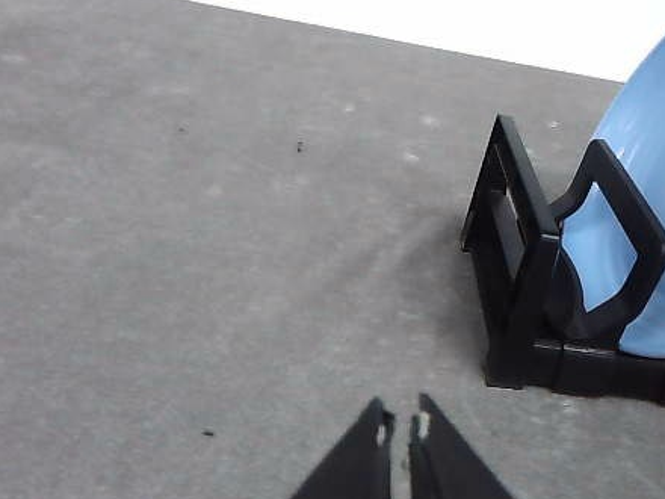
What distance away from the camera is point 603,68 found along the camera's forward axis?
0.701 meters

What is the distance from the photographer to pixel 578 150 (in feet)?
1.775

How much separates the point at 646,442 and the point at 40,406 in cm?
24.0

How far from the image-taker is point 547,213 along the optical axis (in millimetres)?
269

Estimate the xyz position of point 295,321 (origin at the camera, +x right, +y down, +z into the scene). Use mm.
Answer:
(-17, 33, 318)

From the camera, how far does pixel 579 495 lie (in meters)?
0.254

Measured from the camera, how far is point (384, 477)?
97mm

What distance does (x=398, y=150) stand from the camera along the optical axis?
1.611 feet

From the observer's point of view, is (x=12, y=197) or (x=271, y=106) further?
(x=271, y=106)

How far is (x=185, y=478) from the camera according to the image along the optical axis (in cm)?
24.2

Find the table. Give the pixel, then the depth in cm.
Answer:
[126,194], 39.1 cm

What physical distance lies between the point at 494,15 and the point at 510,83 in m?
0.082

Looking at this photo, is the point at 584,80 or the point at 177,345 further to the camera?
the point at 584,80

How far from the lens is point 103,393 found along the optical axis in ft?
0.885

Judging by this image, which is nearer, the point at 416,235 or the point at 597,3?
the point at 416,235

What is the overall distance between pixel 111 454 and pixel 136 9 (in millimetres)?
520

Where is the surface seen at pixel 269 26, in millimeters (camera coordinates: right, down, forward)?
(-61, -219, 686)

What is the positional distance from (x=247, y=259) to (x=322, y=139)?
161 millimetres
